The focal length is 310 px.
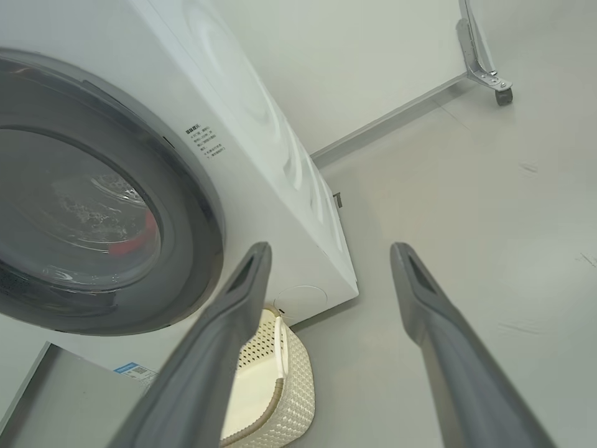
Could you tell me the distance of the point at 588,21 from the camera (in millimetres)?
838

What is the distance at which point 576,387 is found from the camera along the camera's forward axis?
1.126ft

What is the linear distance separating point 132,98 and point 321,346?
1.630ft

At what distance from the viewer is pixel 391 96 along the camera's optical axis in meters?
0.915

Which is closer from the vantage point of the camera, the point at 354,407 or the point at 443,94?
the point at 354,407

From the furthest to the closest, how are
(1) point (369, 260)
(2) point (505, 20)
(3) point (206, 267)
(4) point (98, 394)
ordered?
(2) point (505, 20)
(4) point (98, 394)
(1) point (369, 260)
(3) point (206, 267)

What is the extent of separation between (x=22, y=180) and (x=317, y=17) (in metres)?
0.719

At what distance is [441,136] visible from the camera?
0.845m

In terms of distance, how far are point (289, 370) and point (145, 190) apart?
0.319 metres

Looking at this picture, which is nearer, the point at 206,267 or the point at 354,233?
the point at 206,267

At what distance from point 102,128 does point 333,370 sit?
49.4 centimetres

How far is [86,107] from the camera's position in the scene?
31.8 centimetres

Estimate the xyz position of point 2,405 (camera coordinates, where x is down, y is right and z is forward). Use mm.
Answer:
(578, -945, 970)

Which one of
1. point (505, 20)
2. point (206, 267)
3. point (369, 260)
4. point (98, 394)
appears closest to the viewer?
point (206, 267)

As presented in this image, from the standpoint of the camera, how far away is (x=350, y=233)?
0.766 meters

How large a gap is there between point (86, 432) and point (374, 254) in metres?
0.859

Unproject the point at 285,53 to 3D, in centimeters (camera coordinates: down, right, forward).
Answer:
(-45.9, -3.6, 82.0)

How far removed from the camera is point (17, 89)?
0.305 m

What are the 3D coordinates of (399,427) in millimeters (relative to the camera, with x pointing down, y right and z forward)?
(288, 143, 420)

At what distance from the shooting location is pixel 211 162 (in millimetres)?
395

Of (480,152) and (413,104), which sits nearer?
(480,152)

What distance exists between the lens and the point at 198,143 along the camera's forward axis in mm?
378

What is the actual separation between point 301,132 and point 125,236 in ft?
2.008
